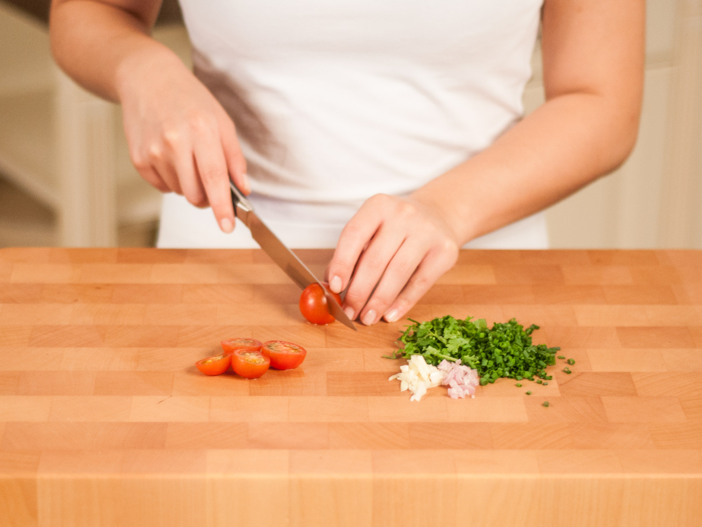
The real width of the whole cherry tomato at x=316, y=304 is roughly 3.0 cm.
